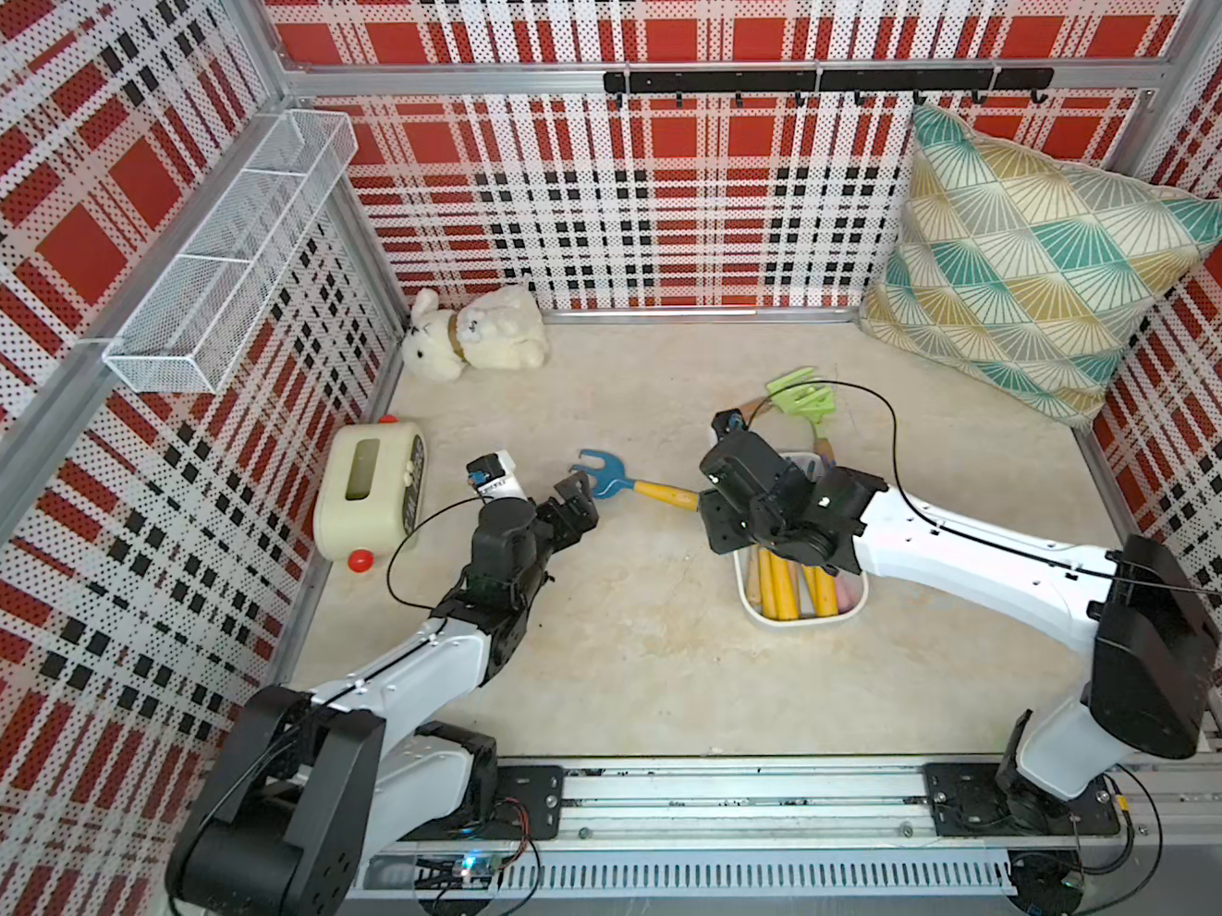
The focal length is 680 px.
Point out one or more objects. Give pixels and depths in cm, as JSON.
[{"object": "cream toy radio", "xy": [369, 500], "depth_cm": 88.9}, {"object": "white plush dog toy", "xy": [505, 327], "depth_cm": 106.7}]
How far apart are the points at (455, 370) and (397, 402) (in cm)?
11.8
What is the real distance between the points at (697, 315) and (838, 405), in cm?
33.7
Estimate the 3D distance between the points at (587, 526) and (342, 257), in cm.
65.1
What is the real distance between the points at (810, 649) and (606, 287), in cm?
72.3
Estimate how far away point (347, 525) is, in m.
0.882
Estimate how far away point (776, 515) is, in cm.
60.9
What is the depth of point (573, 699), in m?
0.828
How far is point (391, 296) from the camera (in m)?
1.211
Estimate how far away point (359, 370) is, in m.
1.158
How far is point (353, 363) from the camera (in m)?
1.128
